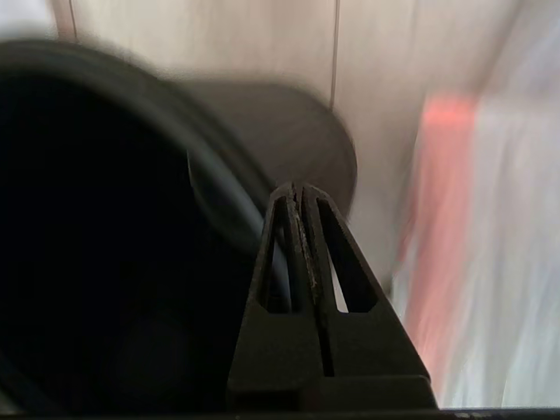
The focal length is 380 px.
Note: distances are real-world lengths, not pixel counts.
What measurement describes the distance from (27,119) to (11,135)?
1.5cm

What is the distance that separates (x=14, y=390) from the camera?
0.275 meters

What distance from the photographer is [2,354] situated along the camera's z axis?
0.279m

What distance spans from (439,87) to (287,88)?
0.133 m

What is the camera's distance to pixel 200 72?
1.265 feet

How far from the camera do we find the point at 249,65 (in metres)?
0.361

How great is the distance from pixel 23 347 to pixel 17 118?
18.0cm

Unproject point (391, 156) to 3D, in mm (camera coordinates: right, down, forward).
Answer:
(105, -51, 353)

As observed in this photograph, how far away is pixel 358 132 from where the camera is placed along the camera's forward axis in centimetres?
35.3

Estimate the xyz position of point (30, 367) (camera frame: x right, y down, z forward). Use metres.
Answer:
(-0.194, 0.122, 0.280)

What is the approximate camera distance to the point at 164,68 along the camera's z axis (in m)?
0.398

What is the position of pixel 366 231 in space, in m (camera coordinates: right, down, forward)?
(0.091, 0.023, 0.401)

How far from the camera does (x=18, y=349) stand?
0.916 feet

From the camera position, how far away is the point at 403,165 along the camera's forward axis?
13.94 inches

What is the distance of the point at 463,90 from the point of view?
1.014ft
